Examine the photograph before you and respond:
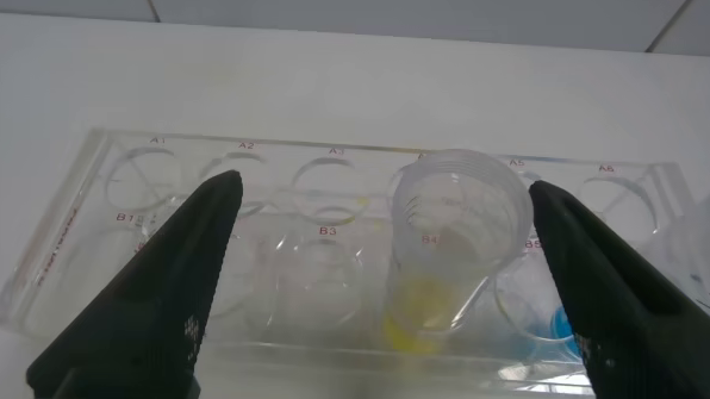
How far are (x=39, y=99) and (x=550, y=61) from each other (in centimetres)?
37.4

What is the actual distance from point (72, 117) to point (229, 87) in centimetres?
10.4

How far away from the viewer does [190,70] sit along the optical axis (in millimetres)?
280

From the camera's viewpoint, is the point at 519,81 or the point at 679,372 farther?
the point at 519,81

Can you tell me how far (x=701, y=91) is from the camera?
291 millimetres

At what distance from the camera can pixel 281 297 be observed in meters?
0.191

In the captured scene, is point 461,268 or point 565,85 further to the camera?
point 565,85

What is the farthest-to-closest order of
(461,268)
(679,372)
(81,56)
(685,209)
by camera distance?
(81,56)
(685,209)
(461,268)
(679,372)

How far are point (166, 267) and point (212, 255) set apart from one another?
0.015m

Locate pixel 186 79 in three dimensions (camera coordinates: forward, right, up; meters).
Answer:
(0.275, -0.120, 0.086)

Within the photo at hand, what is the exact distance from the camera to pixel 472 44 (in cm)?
31.1

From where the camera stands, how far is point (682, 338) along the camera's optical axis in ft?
0.220

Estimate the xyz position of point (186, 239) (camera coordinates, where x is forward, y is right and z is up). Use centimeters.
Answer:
(8.6, -3.8, -0.9)

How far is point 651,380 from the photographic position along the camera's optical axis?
66 millimetres

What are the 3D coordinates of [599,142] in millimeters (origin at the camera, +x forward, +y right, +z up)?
(260, 165, 38)

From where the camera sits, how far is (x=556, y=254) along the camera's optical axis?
0.321ft

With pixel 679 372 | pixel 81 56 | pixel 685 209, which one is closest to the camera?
pixel 679 372

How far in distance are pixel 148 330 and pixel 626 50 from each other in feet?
1.254

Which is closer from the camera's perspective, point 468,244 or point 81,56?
point 468,244

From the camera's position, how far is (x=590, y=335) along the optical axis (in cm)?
8.4

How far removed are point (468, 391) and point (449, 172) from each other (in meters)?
0.125

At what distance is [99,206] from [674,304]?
0.253 m

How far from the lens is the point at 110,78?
0.275 metres
